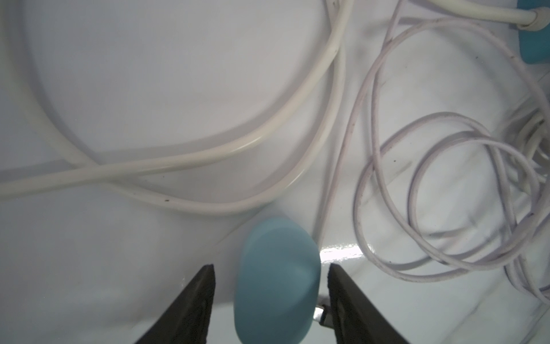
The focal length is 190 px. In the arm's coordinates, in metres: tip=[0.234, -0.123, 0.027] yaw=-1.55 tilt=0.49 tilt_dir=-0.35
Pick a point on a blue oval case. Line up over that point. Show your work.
Blue oval case: at (276, 283)
Going straight down, the gripper lands at: (272, 276)
Gap right in the image ~ -0.002 m
Gap up in the image ~ 0.006 m (measured parallel to the ground, though from here the point appears below the landing spot)
Image right, in the arm's axes = (cos(yaw), sin(yaw)) = (cos(-1.55), sin(-1.55)) = (0.021, -1.000)
Image up, in the arm's axes = (-sin(yaw), cos(yaw)) = (1.000, 0.021)
Move = gap right * image right + gap up * image up = -0.002 * (0.021, -1.000) + 0.006 * (1.000, 0.021) = (0.006, 0.002) m
Goal = tip + move = (0.234, -0.123) + (0.006, 0.002) = (0.240, -0.121) m
Distance to move = sqrt(0.006**2 + 0.002**2) = 0.006 m
Lined up to begin with (within 0.02 m)? 0.006 < 0.02, so yes
